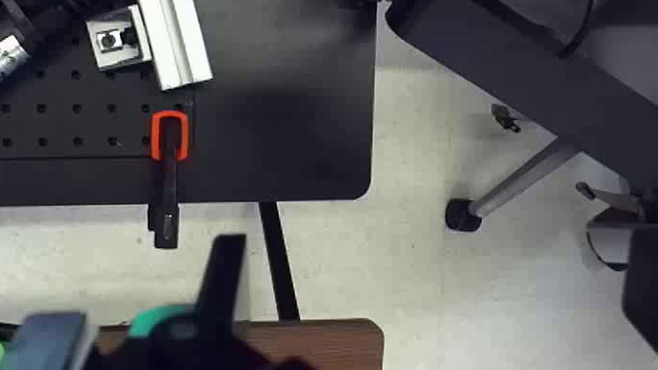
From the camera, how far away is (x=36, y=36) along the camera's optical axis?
19.37 inches

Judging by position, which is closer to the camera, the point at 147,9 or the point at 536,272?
the point at 147,9

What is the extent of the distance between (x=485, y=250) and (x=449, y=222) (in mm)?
114

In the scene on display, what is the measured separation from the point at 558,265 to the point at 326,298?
50.1cm

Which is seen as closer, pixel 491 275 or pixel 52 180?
pixel 52 180

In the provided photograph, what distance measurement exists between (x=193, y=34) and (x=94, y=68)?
81mm

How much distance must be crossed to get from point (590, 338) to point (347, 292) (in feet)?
1.850

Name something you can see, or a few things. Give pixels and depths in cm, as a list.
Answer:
- black bench [285,29]: 57.1 cm

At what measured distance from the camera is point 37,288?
1219mm

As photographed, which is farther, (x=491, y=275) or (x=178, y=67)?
(x=491, y=275)

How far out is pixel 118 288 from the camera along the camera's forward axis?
1.254 metres

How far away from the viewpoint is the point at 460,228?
135.0 cm

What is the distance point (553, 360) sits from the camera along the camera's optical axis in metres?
1.487

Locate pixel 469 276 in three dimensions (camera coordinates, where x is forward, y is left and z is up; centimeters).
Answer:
(140.7, -28.3, -18.4)

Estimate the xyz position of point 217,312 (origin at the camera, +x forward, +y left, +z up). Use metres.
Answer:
(0.119, 0.019, -0.022)

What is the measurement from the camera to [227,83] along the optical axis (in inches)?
22.26

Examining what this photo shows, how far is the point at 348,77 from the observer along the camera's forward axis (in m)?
0.591

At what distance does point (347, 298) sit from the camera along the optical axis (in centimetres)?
134.5
